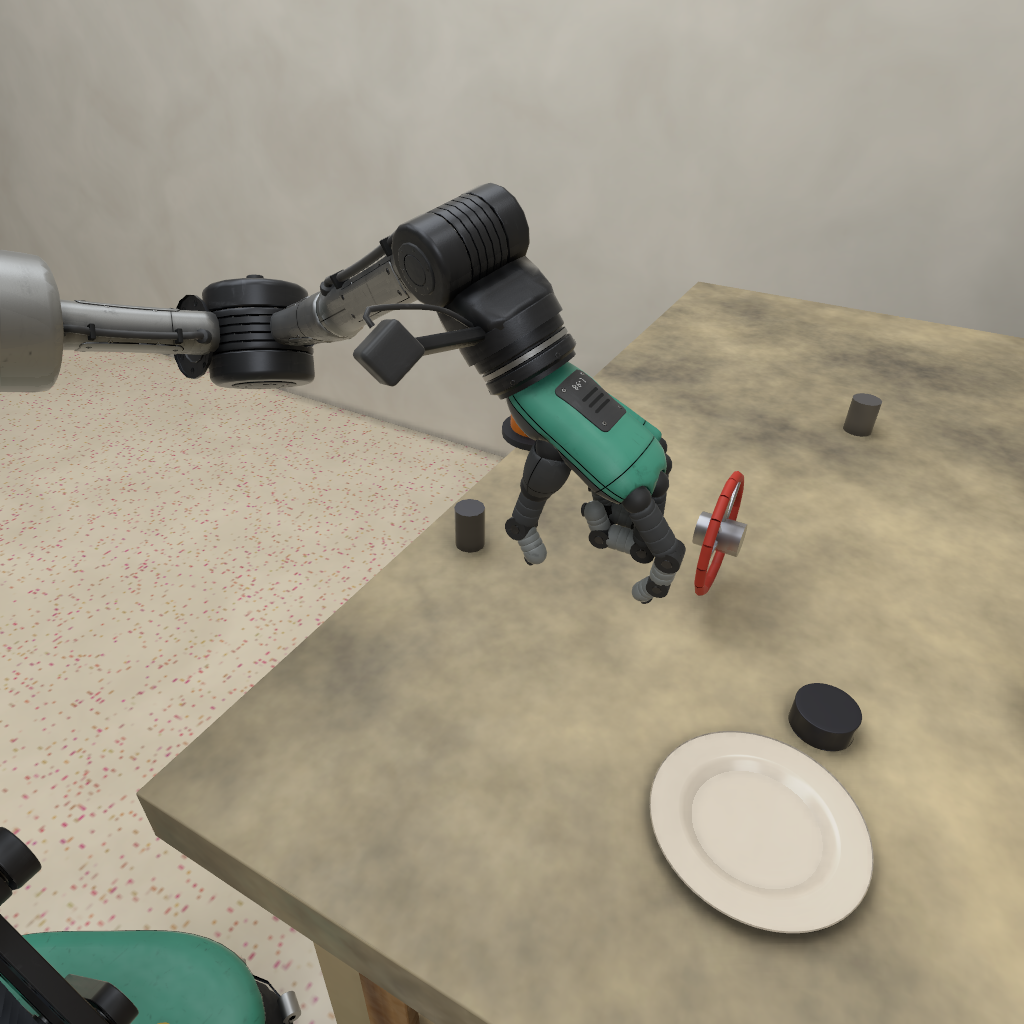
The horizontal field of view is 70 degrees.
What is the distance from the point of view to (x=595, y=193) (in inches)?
80.03

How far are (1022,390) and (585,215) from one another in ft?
4.16

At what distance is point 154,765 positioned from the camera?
1589mm

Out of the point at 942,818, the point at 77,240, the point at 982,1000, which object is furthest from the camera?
the point at 77,240

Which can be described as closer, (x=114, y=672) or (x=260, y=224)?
(x=114, y=672)

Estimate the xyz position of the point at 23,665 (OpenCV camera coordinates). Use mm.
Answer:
(-1226, 385, 1816)

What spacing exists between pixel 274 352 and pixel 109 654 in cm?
154.8

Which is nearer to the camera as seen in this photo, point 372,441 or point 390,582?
point 390,582

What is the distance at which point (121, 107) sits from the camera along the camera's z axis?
2736 millimetres

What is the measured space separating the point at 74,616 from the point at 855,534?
1.96 metres

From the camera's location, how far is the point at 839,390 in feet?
3.86

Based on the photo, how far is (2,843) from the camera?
2.001 feet

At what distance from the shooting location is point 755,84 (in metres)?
1.72

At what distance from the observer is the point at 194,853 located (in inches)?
22.22

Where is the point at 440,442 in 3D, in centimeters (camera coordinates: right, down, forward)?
(-27.4, -26.6, 277.0)

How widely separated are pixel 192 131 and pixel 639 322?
5.921 feet

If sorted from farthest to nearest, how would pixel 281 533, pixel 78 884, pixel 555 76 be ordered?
pixel 281 533
pixel 555 76
pixel 78 884

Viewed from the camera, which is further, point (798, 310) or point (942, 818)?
point (798, 310)

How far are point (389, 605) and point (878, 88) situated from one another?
5.418 feet

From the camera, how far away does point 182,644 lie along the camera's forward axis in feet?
6.18

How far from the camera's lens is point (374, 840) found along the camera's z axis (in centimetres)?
53.3

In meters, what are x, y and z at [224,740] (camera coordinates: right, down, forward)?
(-0.239, 0.190, 0.602)

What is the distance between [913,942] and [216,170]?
9.837 feet
